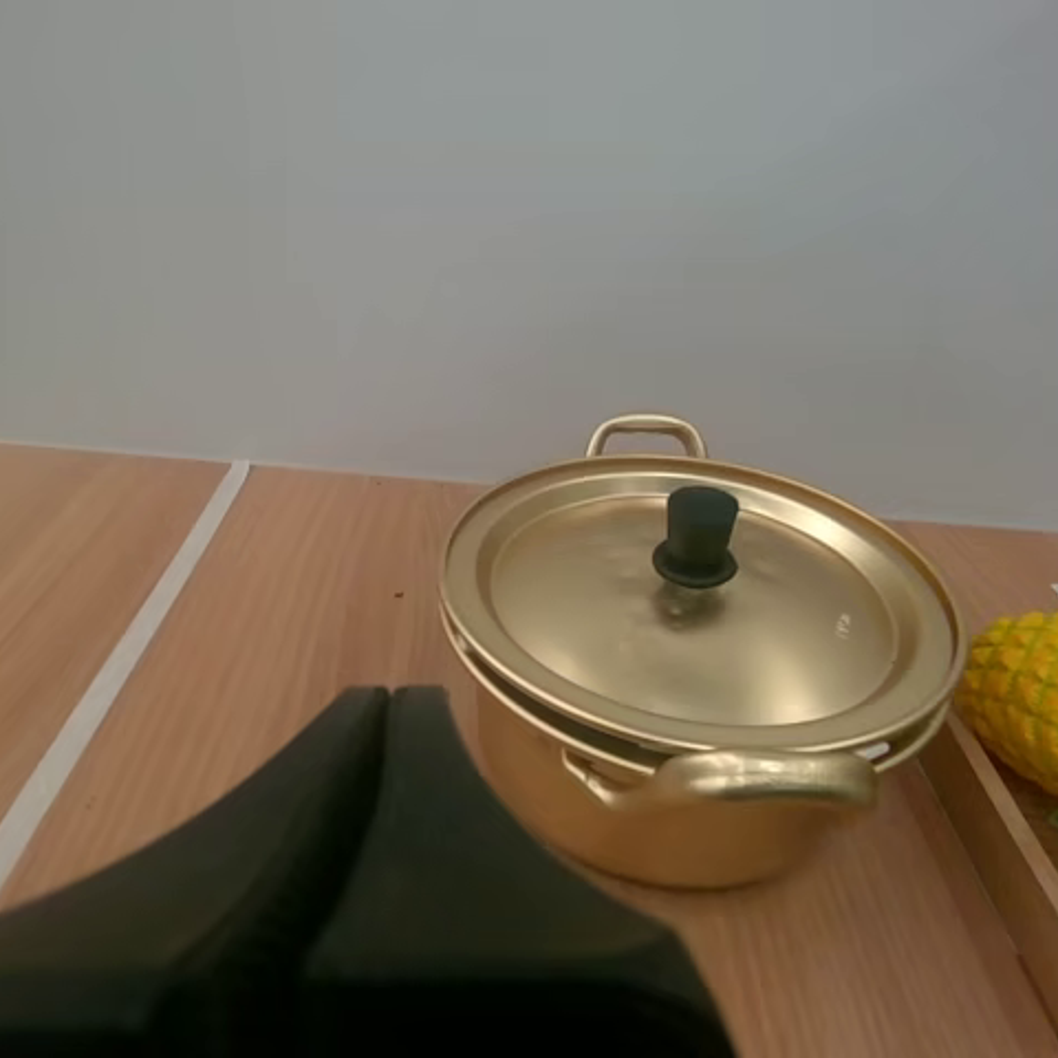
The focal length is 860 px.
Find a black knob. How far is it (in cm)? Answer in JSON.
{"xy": [697, 536], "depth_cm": 27.4}
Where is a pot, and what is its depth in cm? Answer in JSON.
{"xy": [699, 761], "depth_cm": 20.4}
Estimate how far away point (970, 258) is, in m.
0.422
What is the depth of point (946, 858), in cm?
28.9
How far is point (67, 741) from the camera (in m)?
0.305
